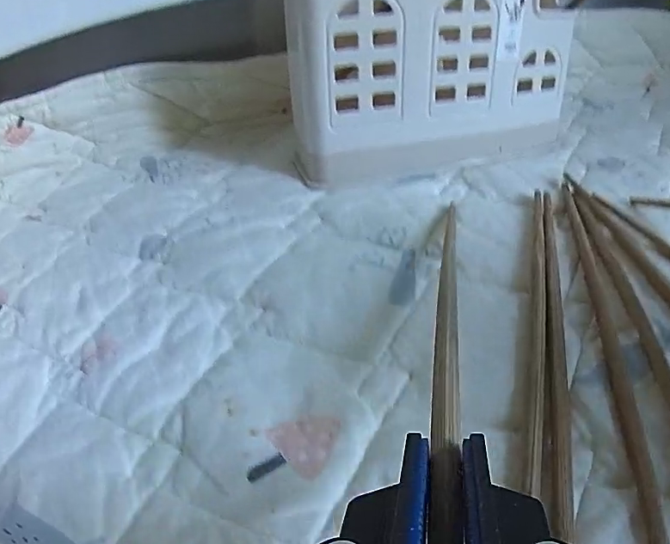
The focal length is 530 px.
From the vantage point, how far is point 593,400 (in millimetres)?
180

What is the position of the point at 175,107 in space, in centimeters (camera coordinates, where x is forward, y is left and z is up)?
(40.3, 13.2, 13.2)

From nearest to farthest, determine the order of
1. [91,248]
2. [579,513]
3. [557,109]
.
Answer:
[579,513] < [91,248] < [557,109]

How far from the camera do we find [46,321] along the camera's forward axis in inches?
9.89

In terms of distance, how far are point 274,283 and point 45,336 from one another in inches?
4.88

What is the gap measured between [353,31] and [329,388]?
195mm

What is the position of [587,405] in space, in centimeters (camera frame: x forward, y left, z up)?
(17.9, -9.4, -5.0)

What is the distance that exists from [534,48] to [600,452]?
10.34 inches

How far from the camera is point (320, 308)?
0.24 m

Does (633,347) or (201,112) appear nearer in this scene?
(633,347)

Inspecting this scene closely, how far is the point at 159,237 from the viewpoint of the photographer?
30.1 cm

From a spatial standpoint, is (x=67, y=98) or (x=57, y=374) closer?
(x=57, y=374)

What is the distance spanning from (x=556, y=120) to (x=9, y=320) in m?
0.38

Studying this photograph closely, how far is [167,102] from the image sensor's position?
39.8 centimetres

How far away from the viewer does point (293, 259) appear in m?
0.27

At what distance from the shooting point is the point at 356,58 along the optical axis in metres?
0.29

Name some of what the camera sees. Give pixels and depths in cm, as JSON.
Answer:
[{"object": "white utensil holder", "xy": [431, 75], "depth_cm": 30.1}]

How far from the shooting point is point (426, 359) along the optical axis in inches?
8.11
